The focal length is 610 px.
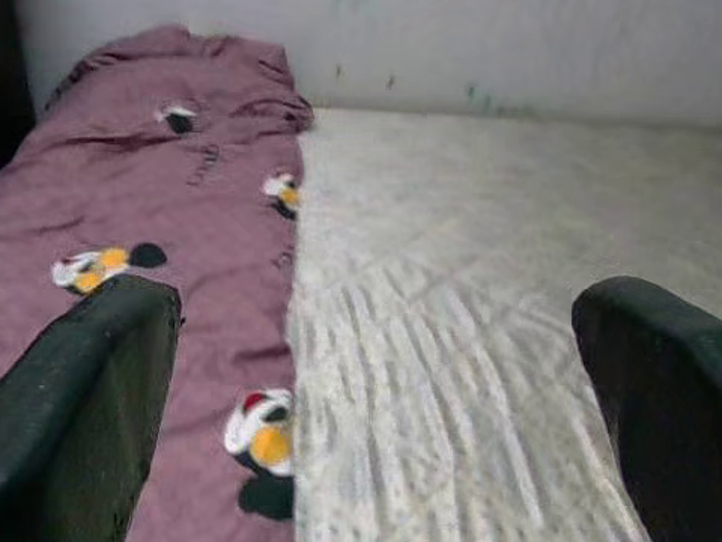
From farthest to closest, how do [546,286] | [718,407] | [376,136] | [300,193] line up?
[376,136] → [300,193] → [546,286] → [718,407]

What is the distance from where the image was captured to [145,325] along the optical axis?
8.2cm

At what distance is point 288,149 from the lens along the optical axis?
3.462ft

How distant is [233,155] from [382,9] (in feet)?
1.65

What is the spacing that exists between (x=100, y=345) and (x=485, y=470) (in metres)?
0.55

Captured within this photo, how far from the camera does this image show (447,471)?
1.839 feet

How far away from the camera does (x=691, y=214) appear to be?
1.06 m

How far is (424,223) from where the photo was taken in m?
0.94

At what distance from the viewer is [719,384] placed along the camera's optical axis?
2.74 inches

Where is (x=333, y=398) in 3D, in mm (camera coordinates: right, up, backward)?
(-29, -129, -622)

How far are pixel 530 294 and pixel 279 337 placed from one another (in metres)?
0.34

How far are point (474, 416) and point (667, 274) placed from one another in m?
0.43

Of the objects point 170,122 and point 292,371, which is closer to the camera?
point 292,371

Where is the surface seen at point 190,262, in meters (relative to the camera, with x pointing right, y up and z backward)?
(-0.214, 0.010, -0.757)

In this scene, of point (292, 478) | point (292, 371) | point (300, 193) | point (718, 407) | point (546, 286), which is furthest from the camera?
point (300, 193)

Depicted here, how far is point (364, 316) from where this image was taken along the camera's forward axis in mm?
733

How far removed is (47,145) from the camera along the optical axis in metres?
0.95

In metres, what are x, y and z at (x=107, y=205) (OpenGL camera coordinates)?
(-0.358, 0.092, -0.846)

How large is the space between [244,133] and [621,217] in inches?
25.52

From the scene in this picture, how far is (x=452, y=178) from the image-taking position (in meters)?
1.08

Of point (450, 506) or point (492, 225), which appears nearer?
point (450, 506)

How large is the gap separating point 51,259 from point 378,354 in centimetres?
42.0

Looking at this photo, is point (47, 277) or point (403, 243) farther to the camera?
point (403, 243)
